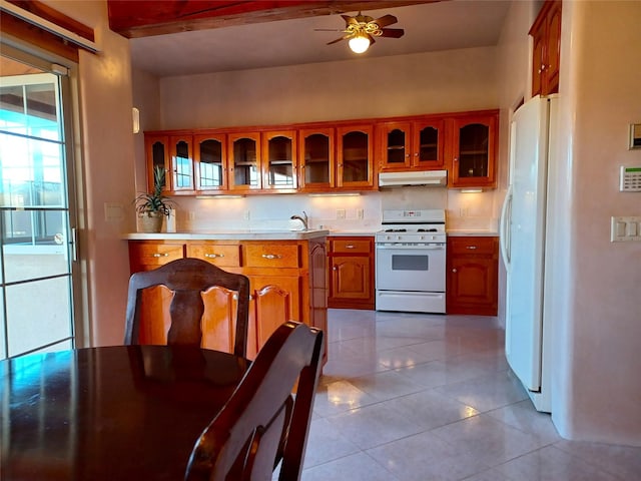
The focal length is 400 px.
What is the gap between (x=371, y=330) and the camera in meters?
3.83

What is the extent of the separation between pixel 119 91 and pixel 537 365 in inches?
120

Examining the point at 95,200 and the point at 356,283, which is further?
the point at 356,283

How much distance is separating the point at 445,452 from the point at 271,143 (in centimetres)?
397

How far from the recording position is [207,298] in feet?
8.24

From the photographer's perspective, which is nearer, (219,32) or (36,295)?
(36,295)

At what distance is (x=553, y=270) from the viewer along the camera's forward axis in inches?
84.4

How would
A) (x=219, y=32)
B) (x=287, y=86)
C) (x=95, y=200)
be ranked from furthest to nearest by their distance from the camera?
(x=287, y=86), (x=219, y=32), (x=95, y=200)

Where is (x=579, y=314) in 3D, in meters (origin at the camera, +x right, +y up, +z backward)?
(1.24, -0.35, -1.93)

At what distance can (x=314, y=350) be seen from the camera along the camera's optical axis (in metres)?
0.67

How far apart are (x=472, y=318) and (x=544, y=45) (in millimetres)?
2608

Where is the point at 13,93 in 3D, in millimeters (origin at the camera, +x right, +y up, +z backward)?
(-1543, 738, -2035)

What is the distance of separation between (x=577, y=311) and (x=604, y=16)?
135cm

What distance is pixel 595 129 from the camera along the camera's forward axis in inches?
73.9

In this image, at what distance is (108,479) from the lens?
0.62 meters

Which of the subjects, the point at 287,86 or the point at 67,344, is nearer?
the point at 67,344

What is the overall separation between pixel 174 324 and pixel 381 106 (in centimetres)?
414

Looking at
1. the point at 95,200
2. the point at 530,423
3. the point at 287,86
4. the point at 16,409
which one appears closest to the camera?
the point at 16,409

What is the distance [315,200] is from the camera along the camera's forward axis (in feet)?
17.0

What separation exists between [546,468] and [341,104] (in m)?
4.27

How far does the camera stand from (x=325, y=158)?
4.86m

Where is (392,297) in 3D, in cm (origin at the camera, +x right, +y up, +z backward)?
(79, -62, -446)

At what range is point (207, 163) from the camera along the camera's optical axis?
515 cm
